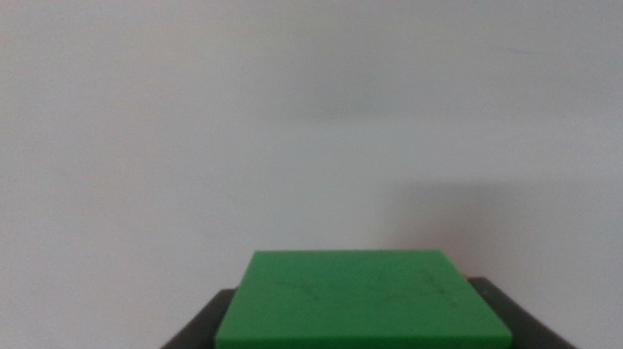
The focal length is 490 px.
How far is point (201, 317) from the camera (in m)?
0.100
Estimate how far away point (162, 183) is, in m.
0.222
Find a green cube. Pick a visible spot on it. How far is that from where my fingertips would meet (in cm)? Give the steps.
Where the fingertips would meet: pixel (359, 315), depth: about 11.9 cm
Green cube: pixel (350, 320), depth: about 10.1 cm
Forward = object depth - fingertip depth = 10.1 - 11.9 = -1.8 cm
Right of the fingertips: about -0.3 cm
Down from the fingertips: about -0.3 cm
Distance = sqrt(forward^2 + right^2 + down^2) = sqrt((-1.8)^2 + (-0.3)^2 + (-0.3)^2) = 1.8 cm
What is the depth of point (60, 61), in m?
0.212
